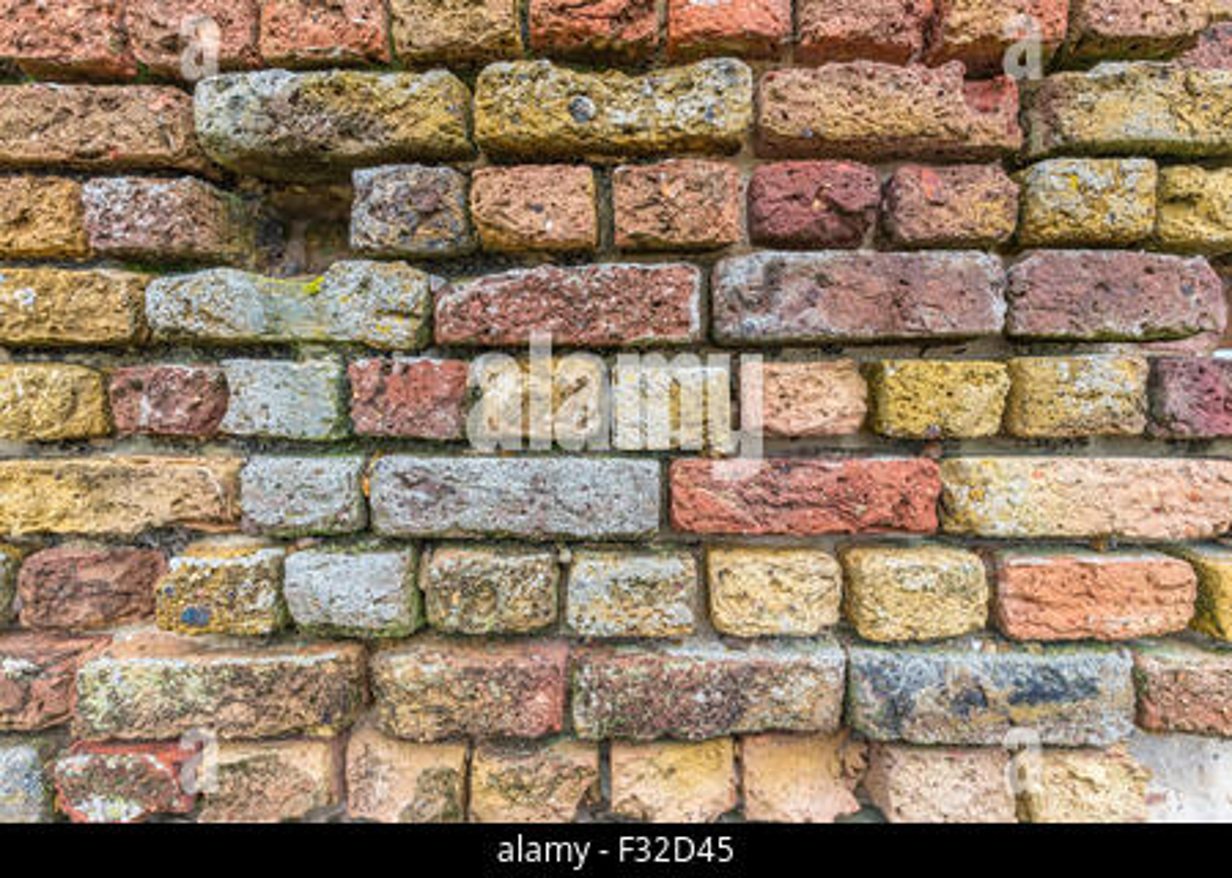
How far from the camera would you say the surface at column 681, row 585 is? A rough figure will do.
555 mm.
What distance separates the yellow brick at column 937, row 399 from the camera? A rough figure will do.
546 mm.
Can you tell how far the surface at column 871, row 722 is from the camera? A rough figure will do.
557 mm.
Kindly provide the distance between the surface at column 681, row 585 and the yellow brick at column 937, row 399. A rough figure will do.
257 mm.
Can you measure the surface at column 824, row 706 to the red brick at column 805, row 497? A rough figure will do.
176 mm.
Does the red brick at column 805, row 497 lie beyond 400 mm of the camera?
Yes.
